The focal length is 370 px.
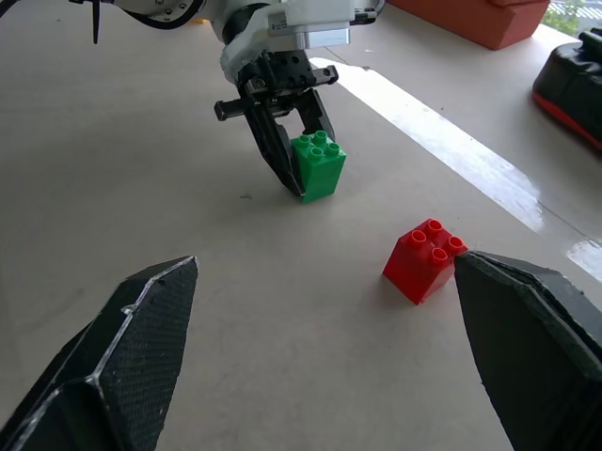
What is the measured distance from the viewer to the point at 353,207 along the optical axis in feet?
0.918

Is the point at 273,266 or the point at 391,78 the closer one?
the point at 273,266

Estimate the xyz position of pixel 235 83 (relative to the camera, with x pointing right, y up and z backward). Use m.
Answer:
(-0.044, 0.105, -0.272)

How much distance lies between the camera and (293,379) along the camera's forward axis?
188 millimetres

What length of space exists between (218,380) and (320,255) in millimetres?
102

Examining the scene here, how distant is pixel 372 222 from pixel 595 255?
164 mm

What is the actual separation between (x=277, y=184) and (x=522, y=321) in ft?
0.760

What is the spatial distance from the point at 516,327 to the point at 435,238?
0.508 feet

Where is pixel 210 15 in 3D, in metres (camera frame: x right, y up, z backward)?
(-0.064, 0.157, -0.275)

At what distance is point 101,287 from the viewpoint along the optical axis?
8.24 inches

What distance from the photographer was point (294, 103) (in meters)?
0.294

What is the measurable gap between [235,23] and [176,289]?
23.6cm

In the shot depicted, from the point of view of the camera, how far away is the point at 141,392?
6.8 centimetres

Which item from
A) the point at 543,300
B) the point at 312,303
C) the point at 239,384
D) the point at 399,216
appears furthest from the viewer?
the point at 399,216

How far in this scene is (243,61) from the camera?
253 mm

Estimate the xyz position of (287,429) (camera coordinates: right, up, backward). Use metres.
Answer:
(-0.004, -0.096, -0.171)

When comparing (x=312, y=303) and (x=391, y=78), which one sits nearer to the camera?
(x=312, y=303)

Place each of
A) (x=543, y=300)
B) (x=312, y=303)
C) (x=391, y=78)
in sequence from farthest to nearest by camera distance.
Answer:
(x=391, y=78)
(x=312, y=303)
(x=543, y=300)

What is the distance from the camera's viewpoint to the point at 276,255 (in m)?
0.243

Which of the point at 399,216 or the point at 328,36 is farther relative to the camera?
the point at 399,216

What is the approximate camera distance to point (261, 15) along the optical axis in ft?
0.721

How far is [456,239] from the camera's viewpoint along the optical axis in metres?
0.215

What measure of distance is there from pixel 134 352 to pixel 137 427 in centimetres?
1.3
